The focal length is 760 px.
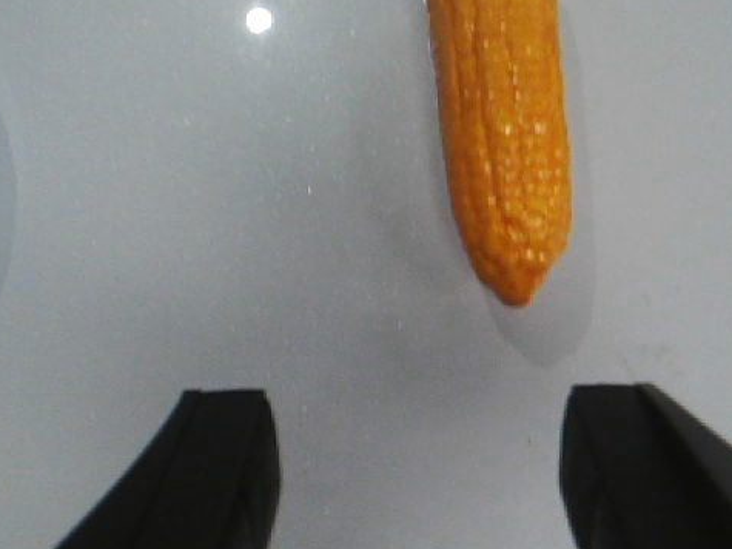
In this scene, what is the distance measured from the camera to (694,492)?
8.8cm

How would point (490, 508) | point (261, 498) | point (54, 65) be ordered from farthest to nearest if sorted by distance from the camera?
point (54, 65) → point (490, 508) → point (261, 498)

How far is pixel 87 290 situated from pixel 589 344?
0.175 m

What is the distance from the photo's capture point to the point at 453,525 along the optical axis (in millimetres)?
247

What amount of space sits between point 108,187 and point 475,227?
13.8 centimetres

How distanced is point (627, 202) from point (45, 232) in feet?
0.680

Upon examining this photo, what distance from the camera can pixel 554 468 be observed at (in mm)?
246

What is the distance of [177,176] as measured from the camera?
0.914 feet

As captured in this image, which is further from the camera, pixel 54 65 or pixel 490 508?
pixel 54 65

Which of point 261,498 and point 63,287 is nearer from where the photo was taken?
point 261,498

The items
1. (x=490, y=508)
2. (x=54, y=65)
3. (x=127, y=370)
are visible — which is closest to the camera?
(x=490, y=508)

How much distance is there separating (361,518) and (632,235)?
13.1 cm

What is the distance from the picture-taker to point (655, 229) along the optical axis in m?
0.257

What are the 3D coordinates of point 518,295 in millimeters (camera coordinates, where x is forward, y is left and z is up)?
(235, -47, -6)

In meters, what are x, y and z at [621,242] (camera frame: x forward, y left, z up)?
(0.257, -0.088, 0.011)

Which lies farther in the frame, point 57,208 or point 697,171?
point 57,208

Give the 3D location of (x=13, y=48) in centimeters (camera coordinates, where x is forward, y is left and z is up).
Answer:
(29.6, 13.5, 8.7)

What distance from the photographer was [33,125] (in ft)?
0.947

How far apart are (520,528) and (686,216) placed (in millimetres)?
118

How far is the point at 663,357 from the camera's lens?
0.248 meters

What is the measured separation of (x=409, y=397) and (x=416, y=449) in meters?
0.017

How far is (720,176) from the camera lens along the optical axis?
0.258 metres

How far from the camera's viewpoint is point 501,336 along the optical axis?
255mm
